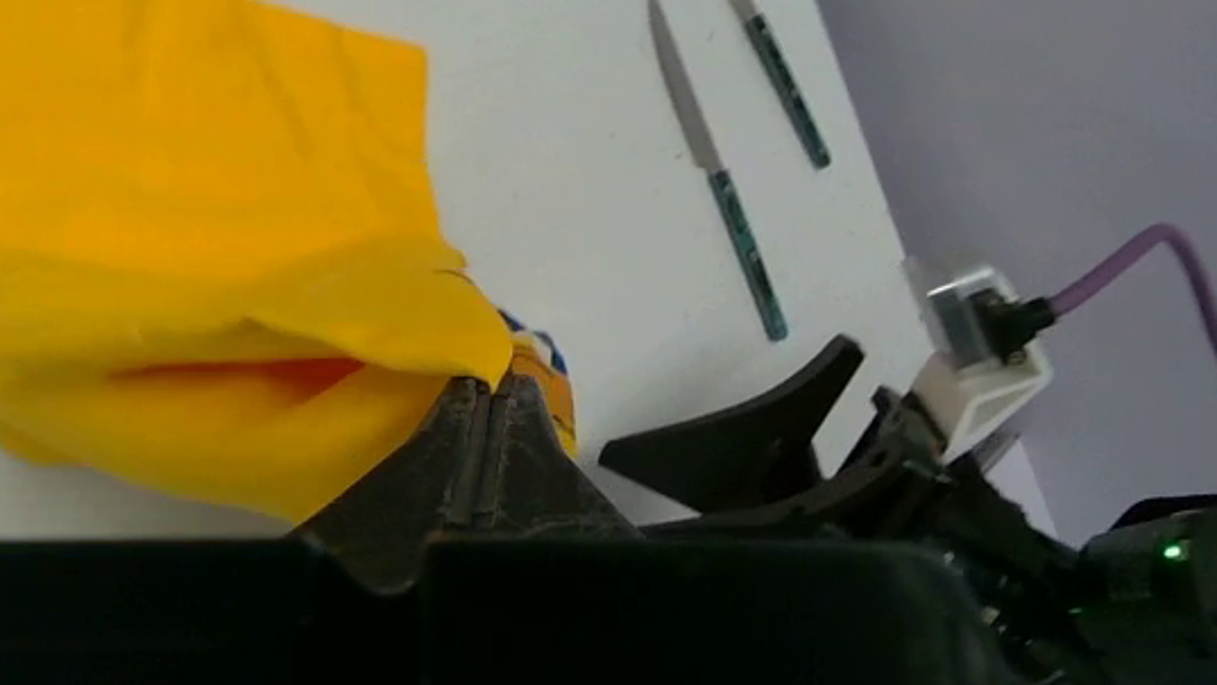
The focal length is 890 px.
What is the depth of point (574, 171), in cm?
50.0
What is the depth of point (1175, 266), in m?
0.593
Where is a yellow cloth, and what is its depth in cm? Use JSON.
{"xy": [130, 205], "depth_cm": 34.9}
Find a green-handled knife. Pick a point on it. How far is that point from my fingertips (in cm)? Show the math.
Where the fingertips would meet: at (497, 394), depth ≈ 14.9 cm
Green-handled knife: at (685, 103), depth ≈ 55.7 cm
Ahead = object depth - fingertip depth = 55.7 - 14.9 = 40.8 cm
Right of the fingertips ≈ 10.3 cm
Down from the fingertips ≈ -13.6 cm
Straight-line distance = √(ahead² + right² + down²) = √(40.8² + 10.3² + (-13.6)²) = 44.2 cm
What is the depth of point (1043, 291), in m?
0.662
